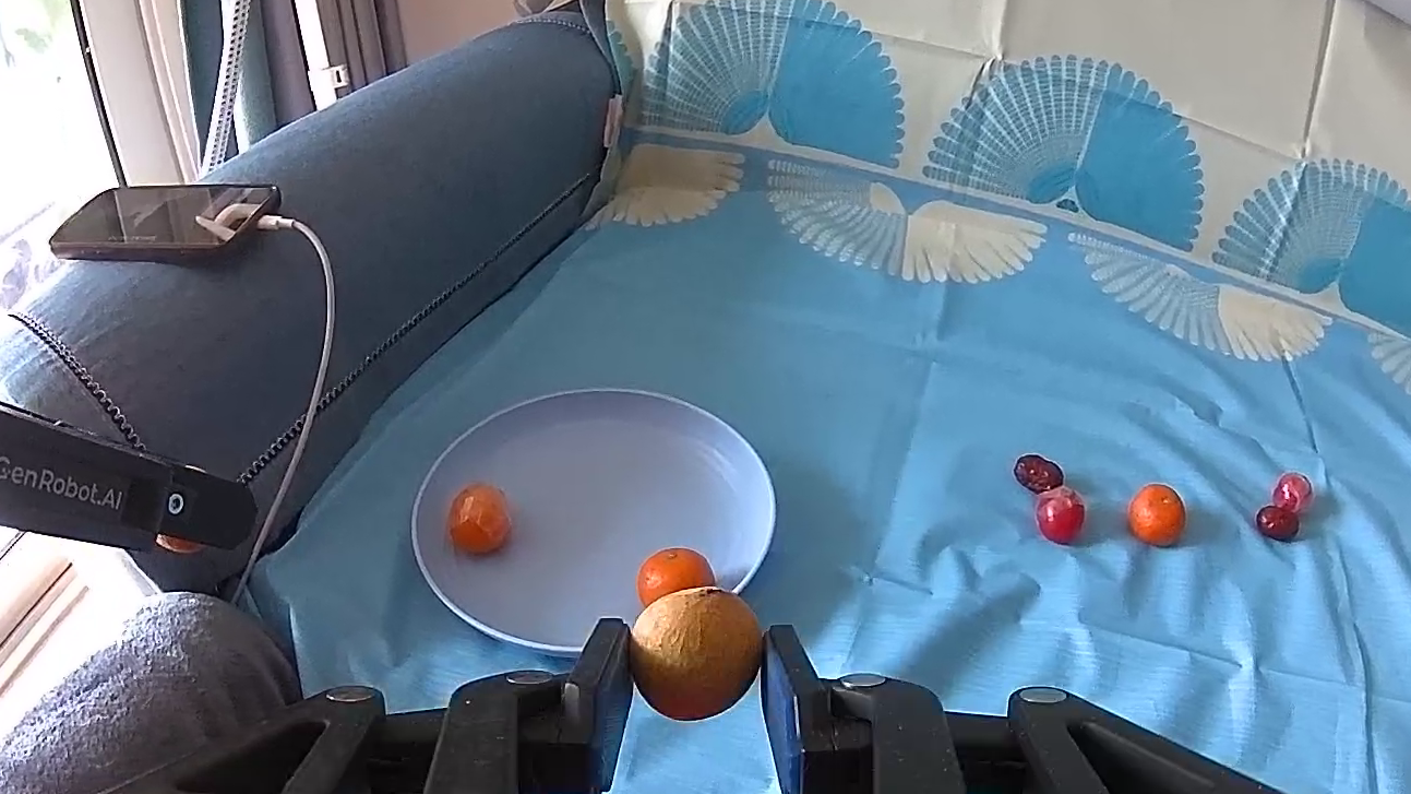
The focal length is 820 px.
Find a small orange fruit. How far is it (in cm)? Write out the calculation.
Position in the image: (477, 510)
Opposite edges: (479, 483), (479, 555)
Span in pixels = 555 - 483 = 72 px
Physical span ≈ 4.0 cm
Distance = focal length × physical span / span in pixels = 820 × 4.0 / 72 = 45.6 cm
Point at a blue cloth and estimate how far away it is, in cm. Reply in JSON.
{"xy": [1374, 667], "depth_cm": 35.7}
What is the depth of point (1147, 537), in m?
0.441
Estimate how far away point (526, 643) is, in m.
0.384
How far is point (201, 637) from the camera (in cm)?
34.2
